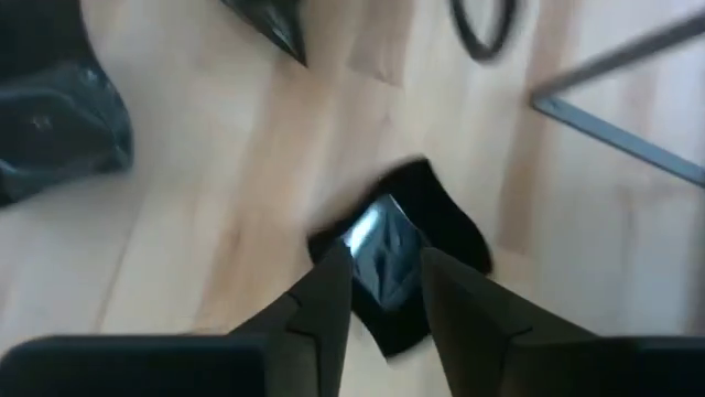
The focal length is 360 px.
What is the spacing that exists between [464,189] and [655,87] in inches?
8.40

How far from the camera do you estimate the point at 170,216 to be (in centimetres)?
20.0

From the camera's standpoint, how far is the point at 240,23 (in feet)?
0.711

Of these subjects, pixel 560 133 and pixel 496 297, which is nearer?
pixel 496 297

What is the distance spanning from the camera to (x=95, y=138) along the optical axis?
18.1cm

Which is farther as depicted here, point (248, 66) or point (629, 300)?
point (629, 300)

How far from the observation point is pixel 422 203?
0.237m

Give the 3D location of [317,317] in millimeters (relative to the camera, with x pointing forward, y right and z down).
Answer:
(65, -6, 21)

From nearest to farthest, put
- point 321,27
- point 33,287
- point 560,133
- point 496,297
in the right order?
point 496,297
point 33,287
point 321,27
point 560,133

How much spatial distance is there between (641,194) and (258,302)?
0.316 meters

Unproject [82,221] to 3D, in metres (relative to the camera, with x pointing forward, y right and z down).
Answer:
(0.189, -0.143, 0.011)

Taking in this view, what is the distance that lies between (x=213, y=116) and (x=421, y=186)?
0.448ft

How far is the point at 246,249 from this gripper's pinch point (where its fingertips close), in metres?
0.125

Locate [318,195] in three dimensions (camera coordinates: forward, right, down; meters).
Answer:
(0.224, -0.021, -0.003)

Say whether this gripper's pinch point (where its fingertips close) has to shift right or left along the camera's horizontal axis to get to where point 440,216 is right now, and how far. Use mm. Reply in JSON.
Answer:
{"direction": "right", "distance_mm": 48}

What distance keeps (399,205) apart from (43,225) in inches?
7.74

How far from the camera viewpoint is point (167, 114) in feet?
0.666

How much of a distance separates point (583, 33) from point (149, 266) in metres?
0.358

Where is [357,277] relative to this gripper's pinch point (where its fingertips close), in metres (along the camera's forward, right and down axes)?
(0.114, -0.007, 0.029)

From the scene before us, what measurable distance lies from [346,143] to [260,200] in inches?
2.54

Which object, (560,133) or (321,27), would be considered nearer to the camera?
(321,27)

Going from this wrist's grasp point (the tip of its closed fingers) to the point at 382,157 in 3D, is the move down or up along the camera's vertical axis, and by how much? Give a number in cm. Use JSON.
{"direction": "up", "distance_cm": 4.7}

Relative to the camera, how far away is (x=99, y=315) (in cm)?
18.8

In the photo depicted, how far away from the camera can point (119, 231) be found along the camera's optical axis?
0.633 feet

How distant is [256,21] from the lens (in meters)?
0.210

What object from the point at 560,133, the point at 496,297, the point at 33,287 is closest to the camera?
the point at 496,297

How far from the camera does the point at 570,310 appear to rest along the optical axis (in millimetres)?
271
